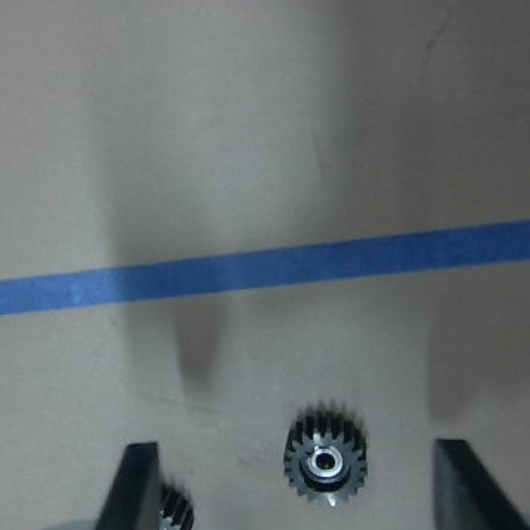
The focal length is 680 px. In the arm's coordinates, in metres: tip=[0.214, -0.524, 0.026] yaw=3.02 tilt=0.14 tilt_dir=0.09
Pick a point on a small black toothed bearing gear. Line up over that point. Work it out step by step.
Small black toothed bearing gear: pixel (324, 453)
Where the gripper would land: (300, 431)
Gap right in the image: about 0.006 m
Gap up in the image: about -0.006 m
Image right, in the arm's axes = (cos(yaw), sin(yaw)) = (cos(3.02), sin(3.02)) = (-0.993, 0.121)
Image up, in the arm's axes = (-sin(yaw), cos(yaw)) = (-0.121, -0.993)
Move = gap right * image right + gap up * image up = 0.006 * (-0.993, 0.121) + (-0.006) * (-0.121, -0.993) = (-0.005, 0.007) m
Target = tip + move = (0.214, -0.524) + (-0.005, 0.007) = (0.209, -0.517) m
Distance to move = sqrt((-0.005)^2 + 0.007^2) = 0.009 m
Lined up already (within 0.02 m)? 0.009 < 0.02, so yes
